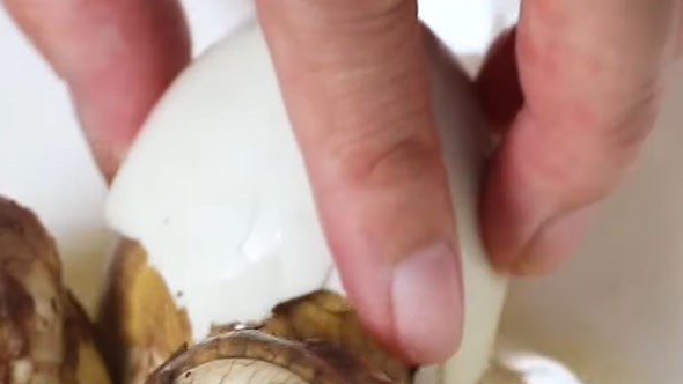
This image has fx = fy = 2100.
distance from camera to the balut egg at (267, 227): 238 mm
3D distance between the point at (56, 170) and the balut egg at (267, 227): 91 mm
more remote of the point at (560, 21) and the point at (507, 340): The point at (507, 340)
